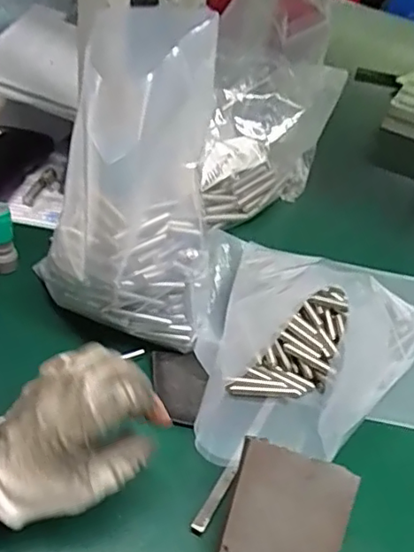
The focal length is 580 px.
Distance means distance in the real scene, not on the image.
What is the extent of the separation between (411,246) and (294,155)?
260mm

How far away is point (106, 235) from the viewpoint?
0.453 metres

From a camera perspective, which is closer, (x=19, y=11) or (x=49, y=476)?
(x=49, y=476)

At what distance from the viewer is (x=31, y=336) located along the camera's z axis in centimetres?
49.0

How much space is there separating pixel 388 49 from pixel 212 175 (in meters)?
0.569

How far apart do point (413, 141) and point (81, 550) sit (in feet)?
2.286

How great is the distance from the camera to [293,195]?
0.701 meters

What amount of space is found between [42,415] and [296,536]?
16.8cm

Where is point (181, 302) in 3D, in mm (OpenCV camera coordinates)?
(-21, 22, 457)

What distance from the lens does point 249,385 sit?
45.3 cm

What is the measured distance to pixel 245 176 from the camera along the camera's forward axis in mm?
655

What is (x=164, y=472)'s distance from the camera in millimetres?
392

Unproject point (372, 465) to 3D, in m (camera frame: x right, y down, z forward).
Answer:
(0.120, 0.138, 0.418)

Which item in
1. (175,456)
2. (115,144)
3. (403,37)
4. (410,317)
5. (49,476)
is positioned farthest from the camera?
(403,37)

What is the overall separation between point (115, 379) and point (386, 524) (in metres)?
0.216

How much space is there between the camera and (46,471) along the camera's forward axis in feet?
0.992

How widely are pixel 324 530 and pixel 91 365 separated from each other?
170mm

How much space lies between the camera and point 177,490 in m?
0.384

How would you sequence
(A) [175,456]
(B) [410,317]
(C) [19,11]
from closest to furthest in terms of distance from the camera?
(A) [175,456]
(B) [410,317]
(C) [19,11]

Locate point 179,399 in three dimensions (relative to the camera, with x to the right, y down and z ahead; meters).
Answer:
(-0.022, 0.096, 0.440)

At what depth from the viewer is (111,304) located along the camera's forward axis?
0.434 m

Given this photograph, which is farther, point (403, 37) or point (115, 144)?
point (403, 37)

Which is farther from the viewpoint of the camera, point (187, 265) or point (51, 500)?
point (187, 265)
